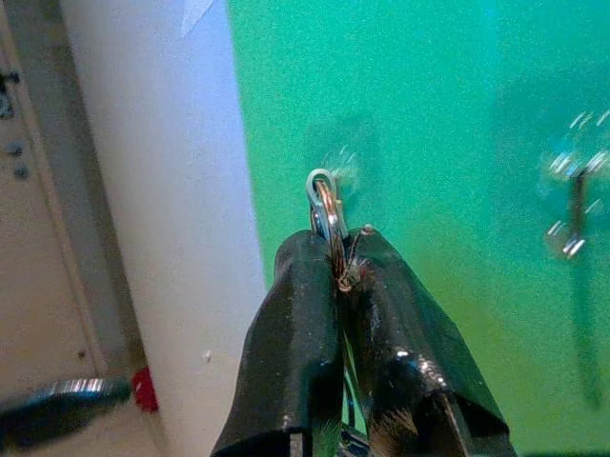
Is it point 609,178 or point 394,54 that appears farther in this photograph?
point 394,54

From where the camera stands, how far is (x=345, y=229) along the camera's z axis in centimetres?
9.5

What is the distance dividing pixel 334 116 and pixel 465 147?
6.4 cm

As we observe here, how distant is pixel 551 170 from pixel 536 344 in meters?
0.056

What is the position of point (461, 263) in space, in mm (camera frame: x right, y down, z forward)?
(55, 14, 136)

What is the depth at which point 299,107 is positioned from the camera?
194mm

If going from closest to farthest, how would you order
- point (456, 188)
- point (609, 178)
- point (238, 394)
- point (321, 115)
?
point (238, 394) → point (609, 178) → point (456, 188) → point (321, 115)

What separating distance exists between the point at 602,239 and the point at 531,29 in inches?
2.36

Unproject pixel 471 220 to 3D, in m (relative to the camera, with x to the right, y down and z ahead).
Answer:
(0.056, -0.001, 0.130)

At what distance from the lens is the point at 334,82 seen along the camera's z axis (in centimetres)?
16.6

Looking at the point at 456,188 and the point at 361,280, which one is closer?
the point at 361,280

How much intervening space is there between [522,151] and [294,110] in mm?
116

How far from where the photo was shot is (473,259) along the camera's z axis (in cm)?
13.3

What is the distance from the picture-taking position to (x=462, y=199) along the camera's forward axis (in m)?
0.131

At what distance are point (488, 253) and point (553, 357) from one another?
0.037 m

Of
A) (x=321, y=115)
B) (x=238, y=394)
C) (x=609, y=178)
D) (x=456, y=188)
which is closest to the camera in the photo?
(x=238, y=394)

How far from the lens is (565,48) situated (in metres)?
0.100

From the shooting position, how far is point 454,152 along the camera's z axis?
0.129m

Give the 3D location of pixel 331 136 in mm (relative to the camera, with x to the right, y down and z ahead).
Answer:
(12, -40, 176)

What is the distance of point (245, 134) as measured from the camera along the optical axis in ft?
0.835

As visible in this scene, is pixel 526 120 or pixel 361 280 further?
pixel 526 120

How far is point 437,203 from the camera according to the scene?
138 millimetres

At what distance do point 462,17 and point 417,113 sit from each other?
32 mm
